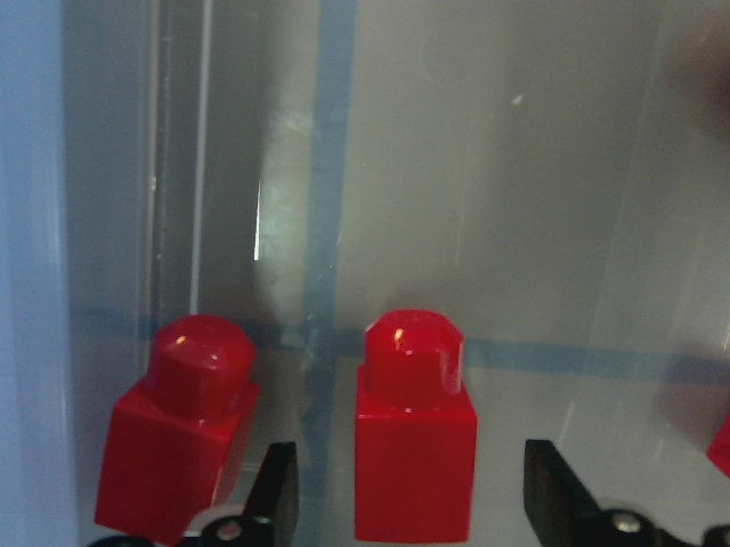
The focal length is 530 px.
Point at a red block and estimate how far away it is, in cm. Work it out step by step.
Location: (416, 416)
Opposite edges: (356, 425), (475, 428)
Size in the image = √((475 - 356)² + (428 - 425)²) = 119 px
Actual size ≈ 3.0 cm
Distance from the camera = focal length × actual size / size in the image = 530 × 3.0 / 119 = 13.4 cm
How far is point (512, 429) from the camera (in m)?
0.17
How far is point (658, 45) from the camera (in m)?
0.14
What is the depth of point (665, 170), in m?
0.15
